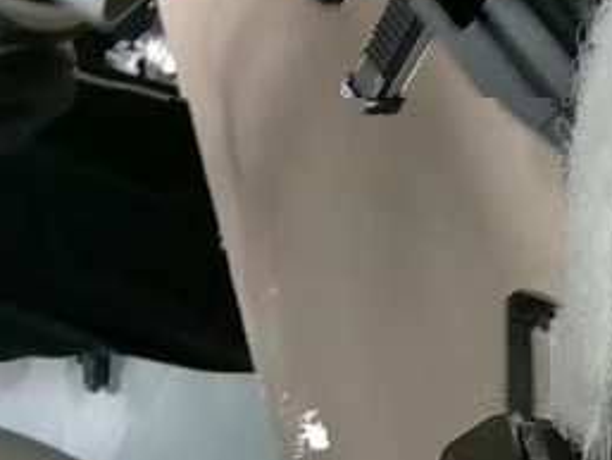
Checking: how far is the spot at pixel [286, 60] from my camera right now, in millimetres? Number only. 355
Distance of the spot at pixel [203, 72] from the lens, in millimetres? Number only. 416
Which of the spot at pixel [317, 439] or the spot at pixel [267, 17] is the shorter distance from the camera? spot at pixel [317, 439]
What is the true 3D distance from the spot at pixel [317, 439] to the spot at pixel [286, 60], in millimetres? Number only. 140
